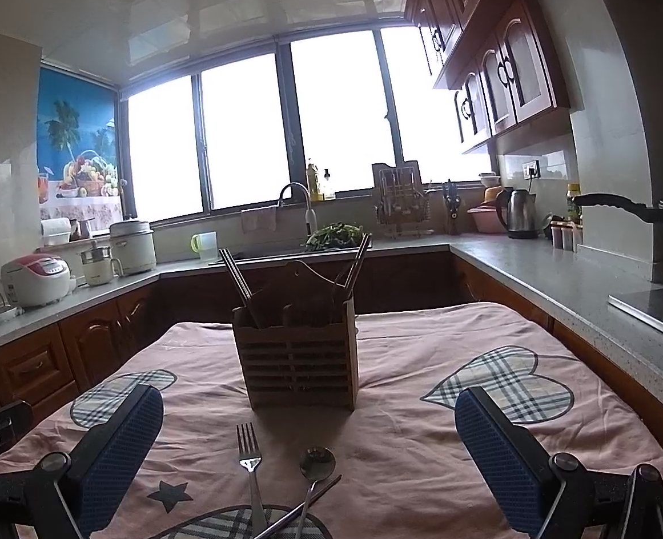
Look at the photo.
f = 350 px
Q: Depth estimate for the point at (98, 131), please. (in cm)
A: About 200.7 centimeters.
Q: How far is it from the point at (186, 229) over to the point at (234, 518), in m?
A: About 2.212 meters.
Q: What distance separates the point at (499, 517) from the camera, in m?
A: About 0.201 meters.
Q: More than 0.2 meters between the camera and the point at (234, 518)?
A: Yes.
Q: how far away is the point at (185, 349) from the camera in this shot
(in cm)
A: About 67.3 centimeters.
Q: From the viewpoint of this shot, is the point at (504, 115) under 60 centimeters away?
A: No.
